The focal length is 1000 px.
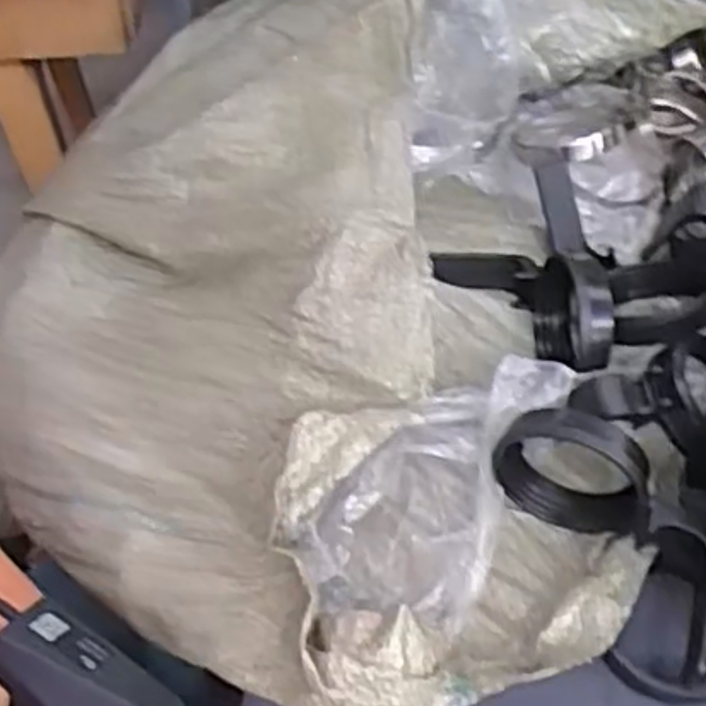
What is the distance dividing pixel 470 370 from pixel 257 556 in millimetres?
164

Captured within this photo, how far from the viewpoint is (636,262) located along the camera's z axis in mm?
593

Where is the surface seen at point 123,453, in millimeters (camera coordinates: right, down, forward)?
(-120, 53, 523)

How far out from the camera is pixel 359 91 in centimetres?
57.2

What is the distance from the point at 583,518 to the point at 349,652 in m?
0.15

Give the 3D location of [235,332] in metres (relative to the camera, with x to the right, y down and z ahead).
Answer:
(-0.065, -0.011, 0.548)

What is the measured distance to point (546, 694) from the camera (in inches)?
17.00

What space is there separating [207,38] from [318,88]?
159mm

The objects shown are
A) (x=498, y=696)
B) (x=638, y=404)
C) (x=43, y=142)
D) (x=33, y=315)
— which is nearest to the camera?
(x=498, y=696)

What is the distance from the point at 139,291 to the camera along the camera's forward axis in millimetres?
581

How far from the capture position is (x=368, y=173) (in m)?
0.55

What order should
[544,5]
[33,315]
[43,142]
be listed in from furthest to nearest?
1. [43,142]
2. [544,5]
3. [33,315]

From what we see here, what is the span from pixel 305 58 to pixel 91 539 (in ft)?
1.02

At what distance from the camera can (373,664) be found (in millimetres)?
405

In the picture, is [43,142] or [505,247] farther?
[43,142]

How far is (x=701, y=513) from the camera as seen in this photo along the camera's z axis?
478mm

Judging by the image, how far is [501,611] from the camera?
469 mm

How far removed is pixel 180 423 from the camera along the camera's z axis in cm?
53.2

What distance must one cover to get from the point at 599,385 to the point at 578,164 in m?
0.21

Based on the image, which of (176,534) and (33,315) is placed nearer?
(176,534)

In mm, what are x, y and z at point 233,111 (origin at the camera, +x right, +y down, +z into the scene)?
(-70, -141, 576)

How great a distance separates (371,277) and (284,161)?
0.09 m
